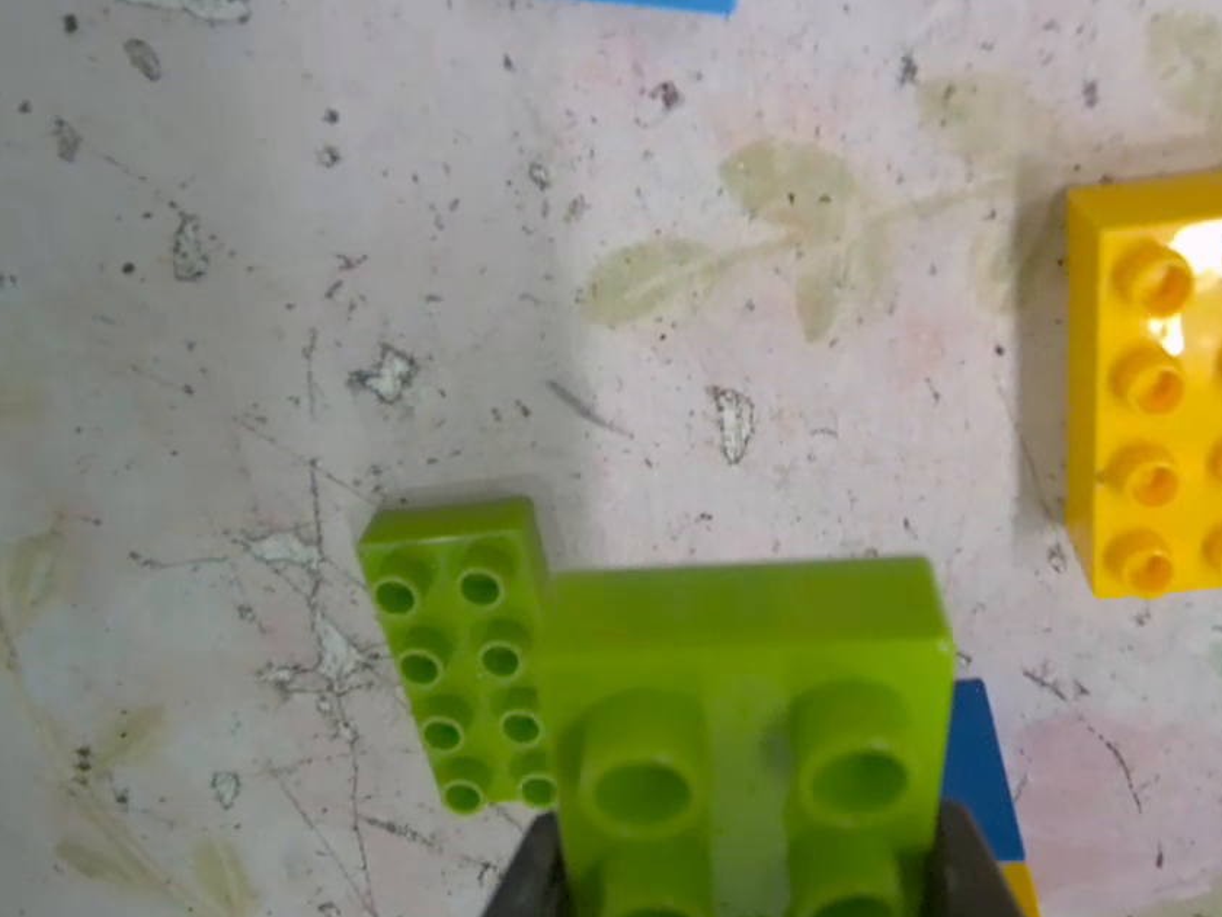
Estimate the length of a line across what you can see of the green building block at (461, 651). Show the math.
Real size: about 6.2 cm
Endpoints: (448, 509), (477, 810)
Size in the image = sqrt((477 - 448)^2 + (810 - 509)^2) = 302 px
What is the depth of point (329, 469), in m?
0.185
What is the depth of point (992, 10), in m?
0.149
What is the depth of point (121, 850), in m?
0.229
